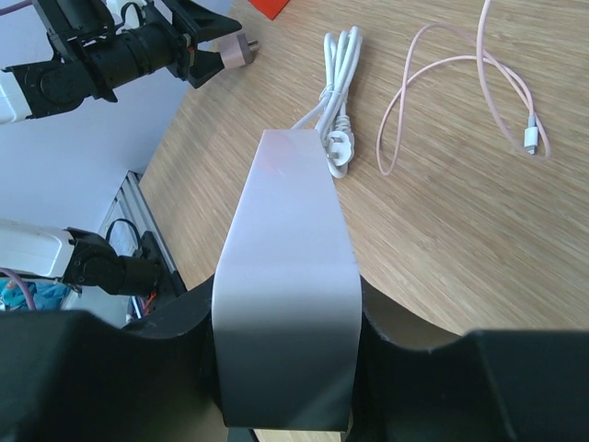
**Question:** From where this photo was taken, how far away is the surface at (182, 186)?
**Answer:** 62.2 cm

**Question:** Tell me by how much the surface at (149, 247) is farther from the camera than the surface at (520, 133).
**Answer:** 35.5 cm

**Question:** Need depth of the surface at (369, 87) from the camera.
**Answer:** 38.9 cm

